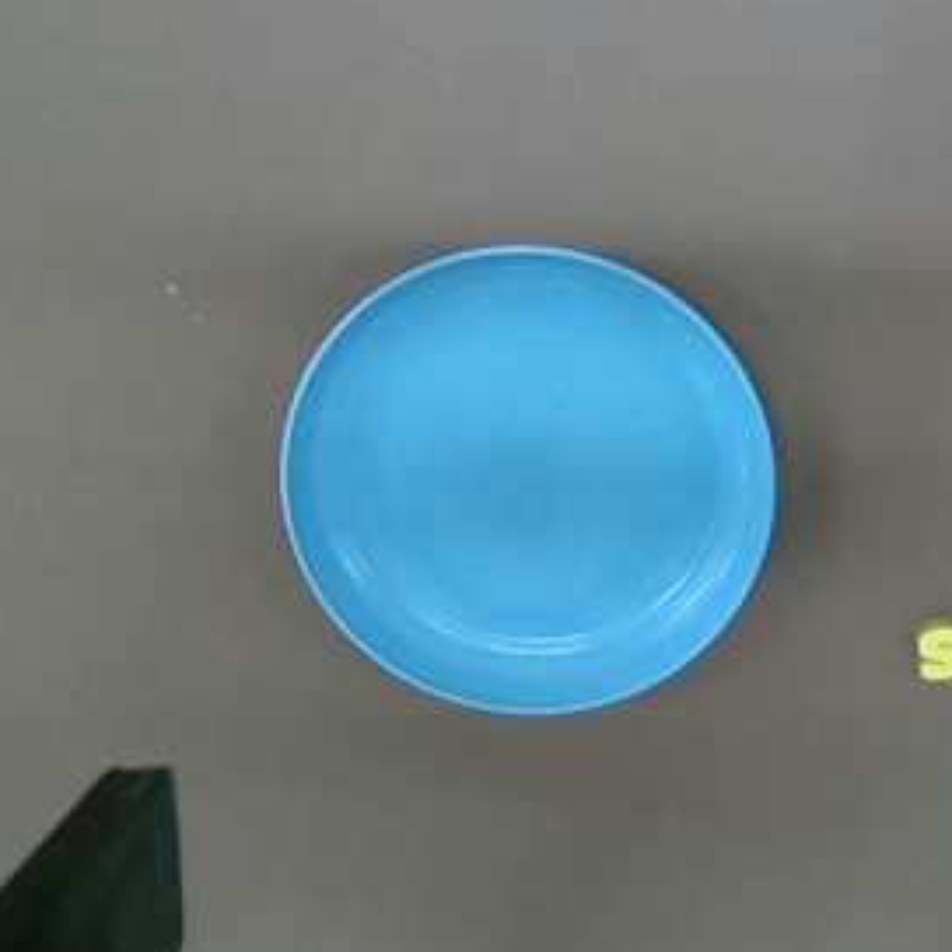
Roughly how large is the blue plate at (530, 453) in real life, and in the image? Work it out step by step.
Actual span ~ 19.8 cm
Opposite edges: (356, 308), (697, 650)
Span in the image = sqrt((697 - 356)**2 + (650 - 308)**2) = 483 px
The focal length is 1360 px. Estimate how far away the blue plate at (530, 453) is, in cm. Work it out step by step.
Distance = focal length * actual span / span in the image = 1360 * 19.8 / 483 = 55.8 cm
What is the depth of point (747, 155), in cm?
53.9
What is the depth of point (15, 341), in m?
0.557
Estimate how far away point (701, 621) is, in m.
0.560
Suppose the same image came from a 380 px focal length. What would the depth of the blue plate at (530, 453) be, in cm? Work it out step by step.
Distance = focal length * actual span / span in the image = 380 * 19.8 / 483 = 15.6 cm
